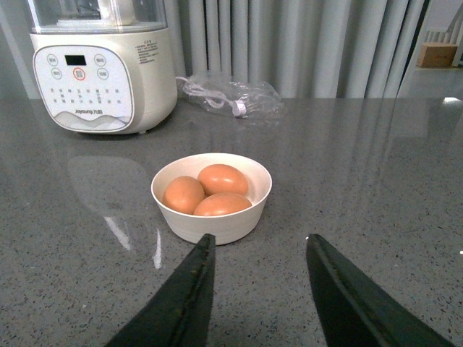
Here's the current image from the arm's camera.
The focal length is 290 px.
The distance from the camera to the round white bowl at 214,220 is 0.242 m.
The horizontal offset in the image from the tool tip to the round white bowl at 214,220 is 0.023 m to the left.
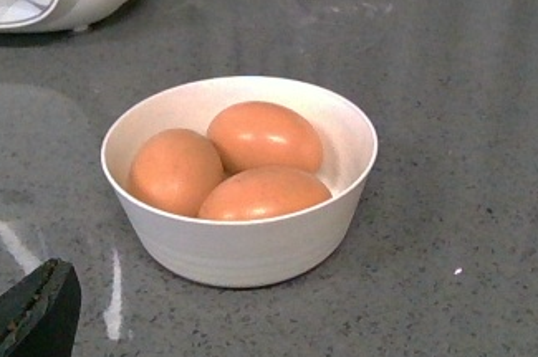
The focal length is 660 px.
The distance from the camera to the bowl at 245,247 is 0.248 m.
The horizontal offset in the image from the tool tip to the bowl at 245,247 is 0.022 m to the left.
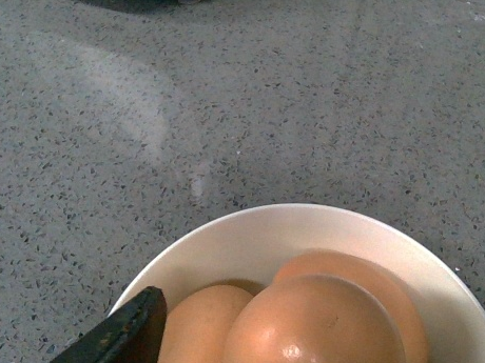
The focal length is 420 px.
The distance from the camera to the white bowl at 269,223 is 0.143 m.
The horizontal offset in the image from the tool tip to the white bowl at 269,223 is 0.015 m to the left.
